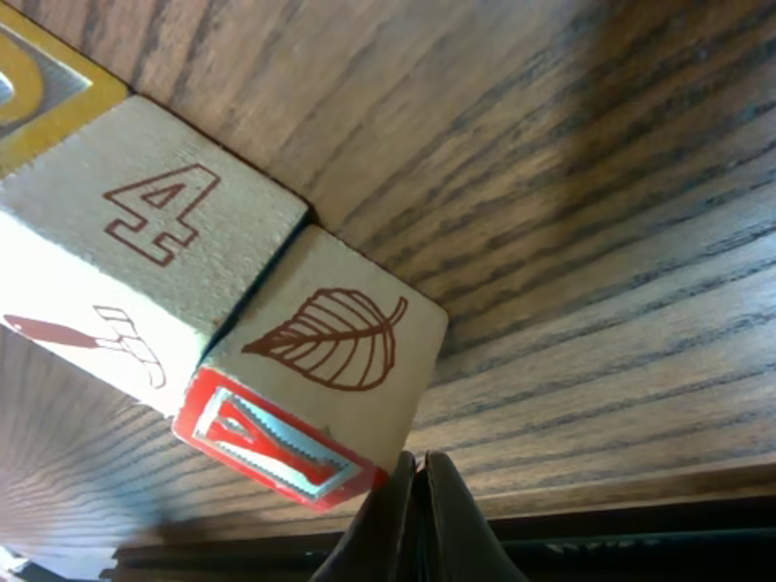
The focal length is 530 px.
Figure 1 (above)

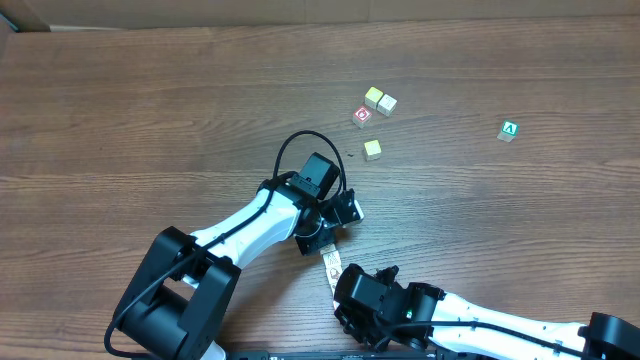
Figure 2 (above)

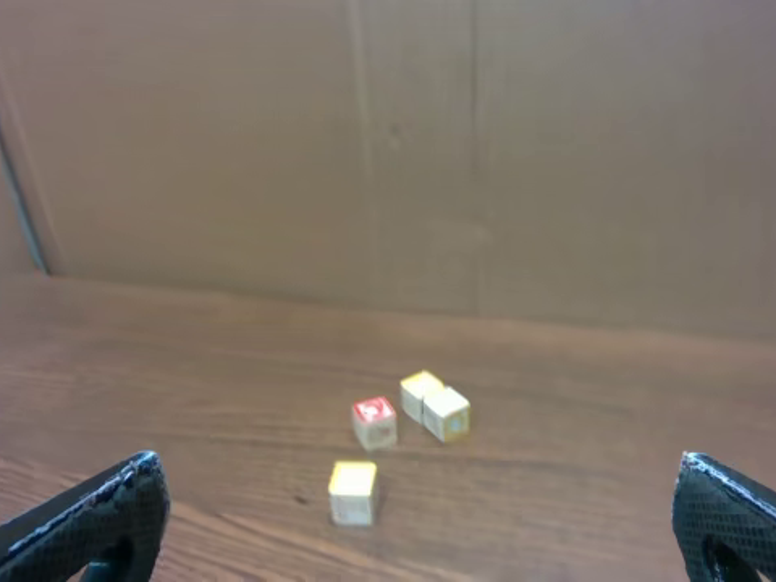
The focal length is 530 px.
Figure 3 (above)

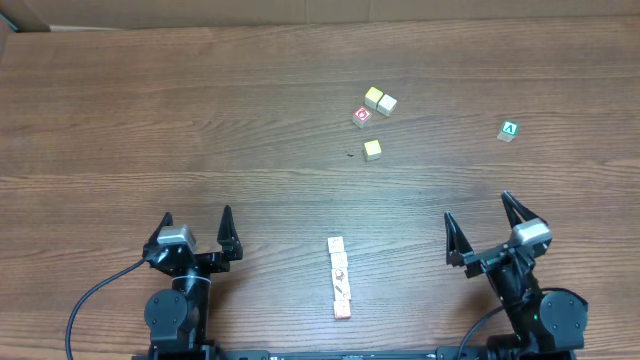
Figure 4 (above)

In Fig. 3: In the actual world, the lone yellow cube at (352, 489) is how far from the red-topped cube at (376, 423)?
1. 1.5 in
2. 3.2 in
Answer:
2
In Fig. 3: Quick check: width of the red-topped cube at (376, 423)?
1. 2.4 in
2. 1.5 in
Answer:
2
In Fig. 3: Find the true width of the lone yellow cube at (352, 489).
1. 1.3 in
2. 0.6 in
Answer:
1
